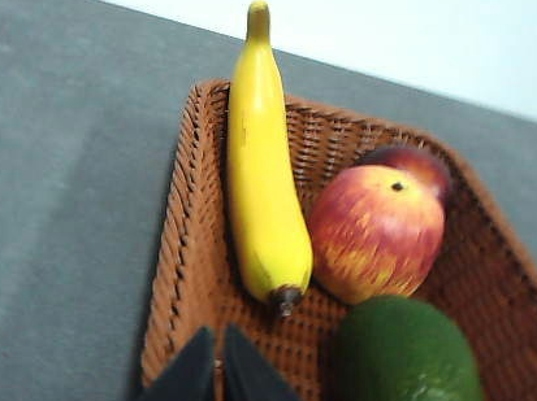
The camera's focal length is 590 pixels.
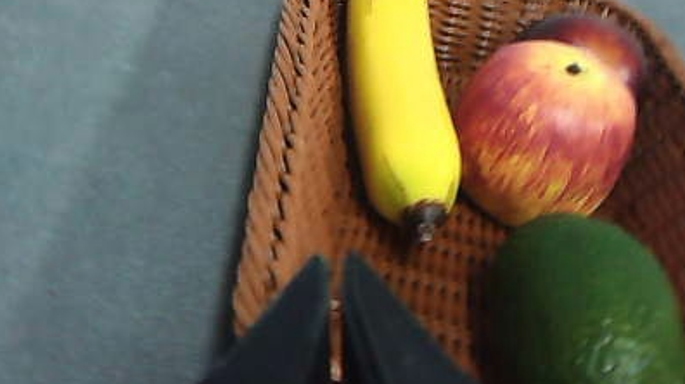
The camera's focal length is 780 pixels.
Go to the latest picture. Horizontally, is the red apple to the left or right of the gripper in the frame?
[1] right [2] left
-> [1] right
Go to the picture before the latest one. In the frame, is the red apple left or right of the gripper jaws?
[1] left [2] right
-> [2] right
